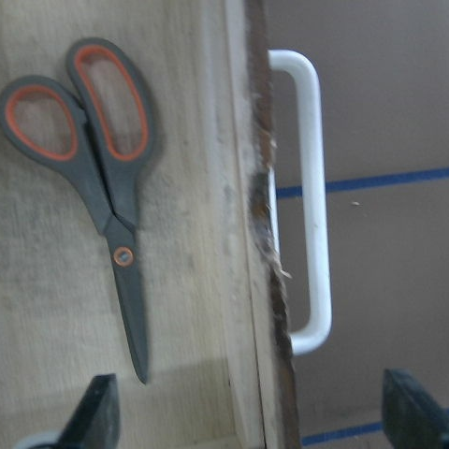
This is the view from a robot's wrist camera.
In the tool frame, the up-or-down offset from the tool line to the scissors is 3 inches up.
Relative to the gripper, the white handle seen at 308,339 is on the right.
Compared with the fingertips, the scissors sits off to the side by 3 inches to the left.
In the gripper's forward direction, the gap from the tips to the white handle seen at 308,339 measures 3 inches.
